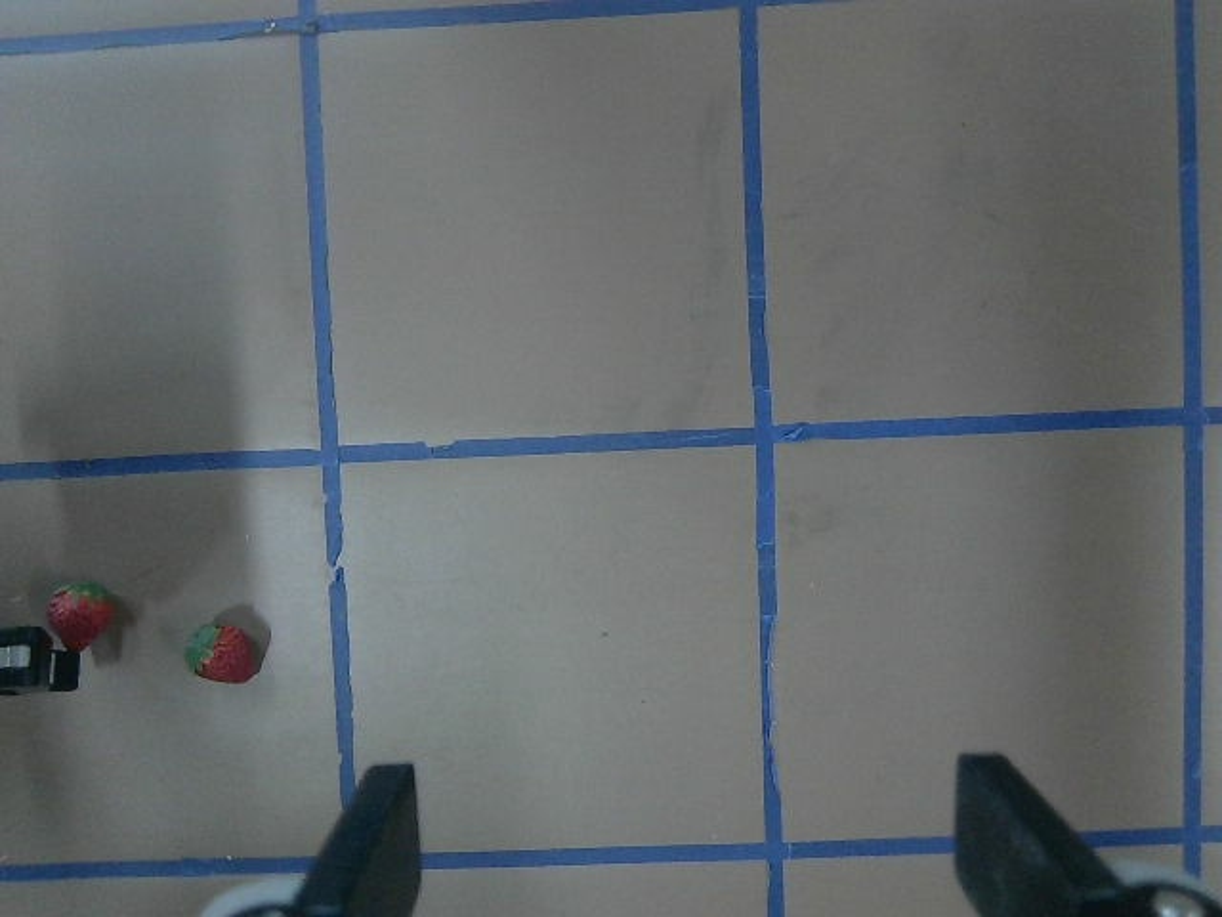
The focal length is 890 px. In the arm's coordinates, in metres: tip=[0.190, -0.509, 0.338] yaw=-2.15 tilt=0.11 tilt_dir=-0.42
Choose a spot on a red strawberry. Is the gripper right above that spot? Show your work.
Red strawberry: pixel (83, 606)
Where the gripper would land: (653, 570)
Gap right in the picture ~ -0.310 m
Gap up in the picture ~ -0.012 m
Picture right, in the arm's axes = (cos(yaw), sin(yaw)) = (cos(-2.15), sin(-2.15)) = (-0.547, -0.837)
Picture up, in the arm's axes = (-sin(yaw), cos(yaw)) = (0.837, -0.547)
Move = gap right * picture right + gap up * picture up = -0.310 * (-0.547, -0.837) + (-0.012) * (0.837, -0.547) = (0.160, 0.266) m
New position = tip + move = (0.190, -0.509) + (0.160, 0.266) = (0.350, -0.243) m
Distance to move = sqrt(0.160**2 + 0.266**2) = 0.310 m
Lined up (within 0.02 m)? 0.310 >= 0.02, so no
